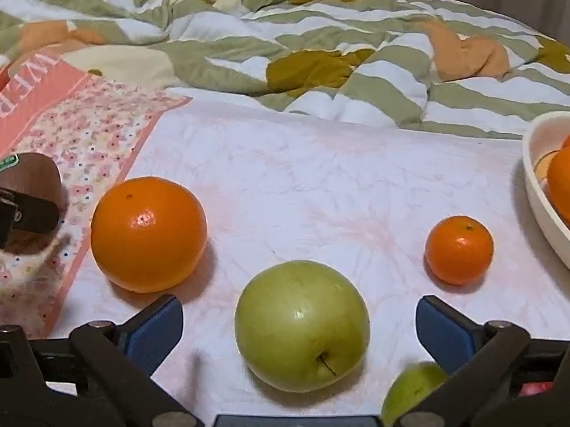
1. Which object is smaller, the small mandarin or the large green apple, in terms of real physical size?
The small mandarin
2. Which way, left or right, should the small mandarin be dragged across the image to reach the large green apple?
Left
3. can you tell me if the large green apple is down or up from the big orange seen at (147, 233) in the picture?
Down
4. Direction check: does moving the small mandarin to the big orange seen at (147, 233) mean going left or right in the image?
Left
5. Picture-wise, is the large green apple up or down from the small mandarin?
Down
